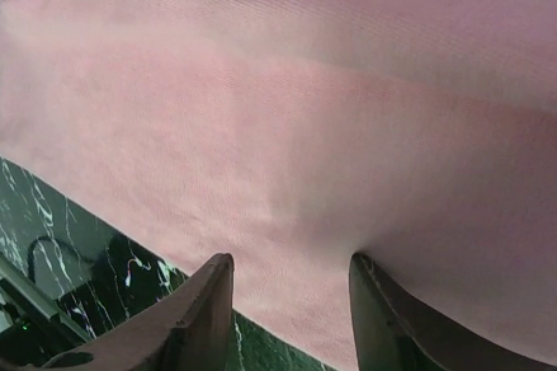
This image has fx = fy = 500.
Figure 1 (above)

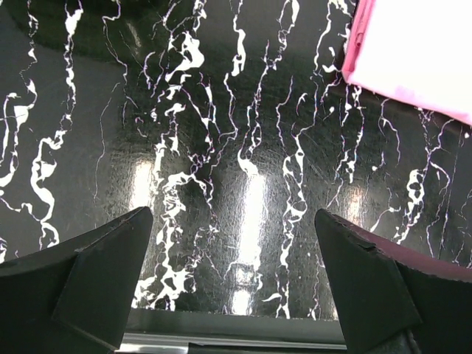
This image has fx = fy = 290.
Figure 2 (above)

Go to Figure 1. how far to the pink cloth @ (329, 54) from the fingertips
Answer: 6.4 cm.
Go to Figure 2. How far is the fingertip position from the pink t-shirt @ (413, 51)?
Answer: Around 30.5 cm to the pink t-shirt @ (413, 51).
